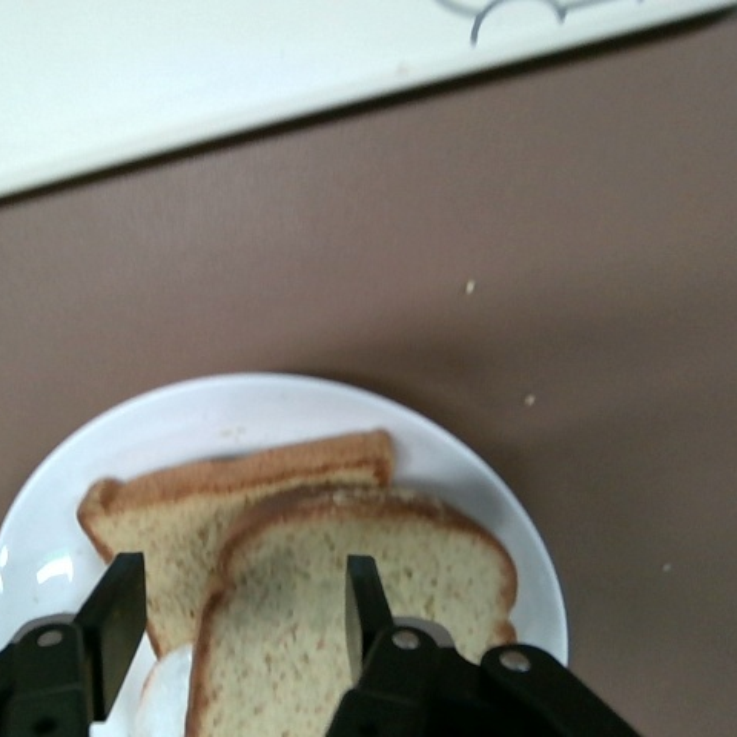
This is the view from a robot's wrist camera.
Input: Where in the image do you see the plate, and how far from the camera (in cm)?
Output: (300, 406), 20.6 centimeters
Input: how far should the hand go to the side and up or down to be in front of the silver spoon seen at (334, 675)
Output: Not visible
